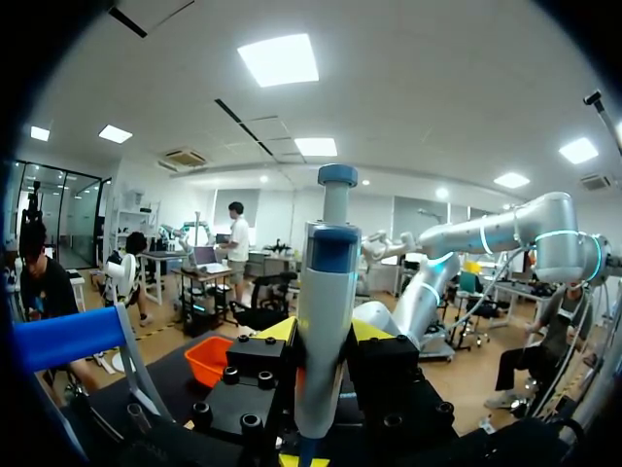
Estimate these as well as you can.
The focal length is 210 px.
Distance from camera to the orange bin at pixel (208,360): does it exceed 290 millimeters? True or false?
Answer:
true
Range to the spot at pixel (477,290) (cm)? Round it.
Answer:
201 centimeters
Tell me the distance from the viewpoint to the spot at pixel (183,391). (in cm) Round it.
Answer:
34 centimeters
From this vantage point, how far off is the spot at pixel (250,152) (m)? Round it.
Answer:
3.27 meters
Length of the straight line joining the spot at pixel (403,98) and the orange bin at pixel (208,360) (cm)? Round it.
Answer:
241 centimeters
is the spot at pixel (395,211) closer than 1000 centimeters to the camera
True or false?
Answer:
true
